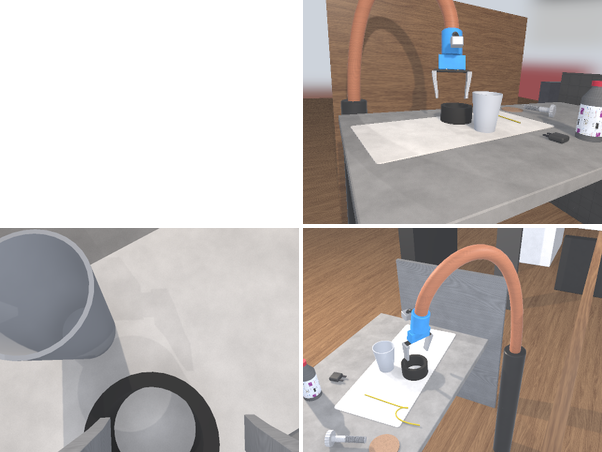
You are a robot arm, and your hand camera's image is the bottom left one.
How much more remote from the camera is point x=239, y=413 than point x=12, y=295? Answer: 1.3 inches
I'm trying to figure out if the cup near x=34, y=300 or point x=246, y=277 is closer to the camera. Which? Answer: the cup near x=34, y=300
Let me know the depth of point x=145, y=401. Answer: 8.2 inches
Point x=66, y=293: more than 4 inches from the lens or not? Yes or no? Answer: yes
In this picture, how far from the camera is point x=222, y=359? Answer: 8.3 inches
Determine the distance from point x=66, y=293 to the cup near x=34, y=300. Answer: 1.1 inches
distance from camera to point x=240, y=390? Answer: 8.0 inches
